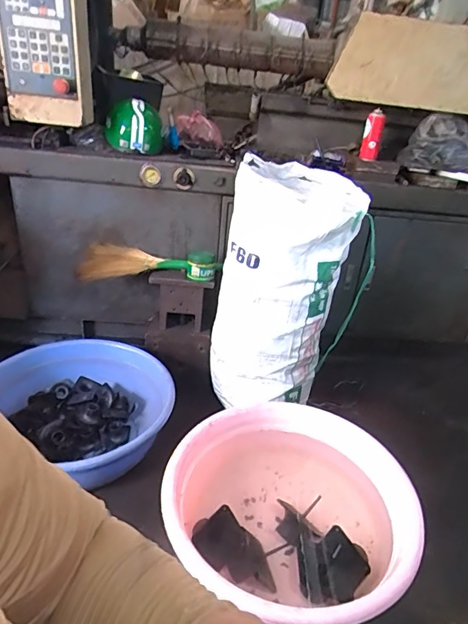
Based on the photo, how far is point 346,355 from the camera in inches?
81.82

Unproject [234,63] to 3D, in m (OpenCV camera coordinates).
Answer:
(0.005, -1.038, 1.867)

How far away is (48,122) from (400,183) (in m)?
1.37

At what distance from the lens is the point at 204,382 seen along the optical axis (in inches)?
67.41

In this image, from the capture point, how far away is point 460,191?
6.257 feet

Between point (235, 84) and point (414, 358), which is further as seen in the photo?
point (235, 84)

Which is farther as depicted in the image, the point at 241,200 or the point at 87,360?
the point at 87,360

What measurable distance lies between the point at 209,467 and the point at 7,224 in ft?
5.09

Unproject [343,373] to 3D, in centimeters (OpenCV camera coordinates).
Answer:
(52.7, 29.6, 211.2)

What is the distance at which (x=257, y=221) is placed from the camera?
1372 millimetres

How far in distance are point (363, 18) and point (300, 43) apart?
0.30m

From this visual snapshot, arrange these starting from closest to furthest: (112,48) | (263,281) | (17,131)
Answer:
(263,281) < (17,131) < (112,48)

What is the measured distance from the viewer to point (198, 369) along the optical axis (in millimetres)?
1740

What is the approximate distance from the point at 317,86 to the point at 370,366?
5.311 ft

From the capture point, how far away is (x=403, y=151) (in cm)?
190.3

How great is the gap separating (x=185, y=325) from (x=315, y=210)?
70.8 cm

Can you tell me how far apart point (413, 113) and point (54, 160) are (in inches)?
57.02

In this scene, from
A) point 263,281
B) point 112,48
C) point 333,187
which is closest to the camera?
point 263,281

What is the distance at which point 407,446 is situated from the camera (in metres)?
2.00

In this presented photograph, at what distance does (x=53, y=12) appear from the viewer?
4.654 ft

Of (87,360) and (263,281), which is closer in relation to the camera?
(263,281)

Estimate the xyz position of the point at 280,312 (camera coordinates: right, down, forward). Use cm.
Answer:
(15.0, 0.2, 141.8)

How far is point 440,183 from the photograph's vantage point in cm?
186.9
